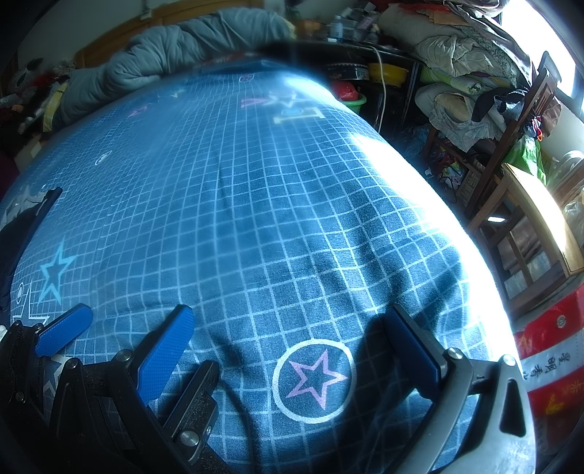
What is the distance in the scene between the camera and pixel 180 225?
279mm

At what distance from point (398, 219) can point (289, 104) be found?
1.279 feet

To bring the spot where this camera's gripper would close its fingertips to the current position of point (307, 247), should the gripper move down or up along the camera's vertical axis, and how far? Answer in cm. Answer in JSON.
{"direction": "up", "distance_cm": 3.1}

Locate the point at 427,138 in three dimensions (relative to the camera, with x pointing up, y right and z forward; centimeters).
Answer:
(60.4, 80.4, 102.1)

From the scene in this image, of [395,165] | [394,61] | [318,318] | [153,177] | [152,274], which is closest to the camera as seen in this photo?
[318,318]

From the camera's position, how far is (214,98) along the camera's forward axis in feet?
1.89

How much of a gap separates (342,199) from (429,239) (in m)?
0.11

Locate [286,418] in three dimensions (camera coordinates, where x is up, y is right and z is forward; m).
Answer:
(-0.143, -0.002, 0.141)

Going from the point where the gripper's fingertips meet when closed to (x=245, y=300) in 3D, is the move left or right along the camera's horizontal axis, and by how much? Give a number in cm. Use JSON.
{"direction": "left", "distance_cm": 4.3}

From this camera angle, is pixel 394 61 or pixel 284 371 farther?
pixel 394 61

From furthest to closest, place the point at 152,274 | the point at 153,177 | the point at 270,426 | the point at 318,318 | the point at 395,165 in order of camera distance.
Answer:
the point at 153,177 → the point at 395,165 → the point at 152,274 → the point at 318,318 → the point at 270,426

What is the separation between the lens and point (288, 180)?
298 mm

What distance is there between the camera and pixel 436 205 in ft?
0.80

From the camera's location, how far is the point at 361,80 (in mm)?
1154

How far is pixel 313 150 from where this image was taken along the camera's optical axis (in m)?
0.33

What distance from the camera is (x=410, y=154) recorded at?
1.20m

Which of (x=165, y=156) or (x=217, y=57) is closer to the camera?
(x=165, y=156)

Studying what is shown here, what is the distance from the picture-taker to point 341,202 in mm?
259

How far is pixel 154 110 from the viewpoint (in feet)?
2.13

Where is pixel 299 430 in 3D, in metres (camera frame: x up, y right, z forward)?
(-0.152, 0.008, 0.134)

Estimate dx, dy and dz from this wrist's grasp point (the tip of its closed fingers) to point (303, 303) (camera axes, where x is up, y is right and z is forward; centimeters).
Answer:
(-2.0, 1.2, 7.2)

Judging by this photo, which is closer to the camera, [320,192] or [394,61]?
[320,192]

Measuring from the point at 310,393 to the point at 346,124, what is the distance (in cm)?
41.5

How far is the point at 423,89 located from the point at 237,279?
1.42 m

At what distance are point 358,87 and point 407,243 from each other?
1448mm

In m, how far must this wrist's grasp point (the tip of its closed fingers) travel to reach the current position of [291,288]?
0.08

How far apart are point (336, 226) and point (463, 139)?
938 millimetres
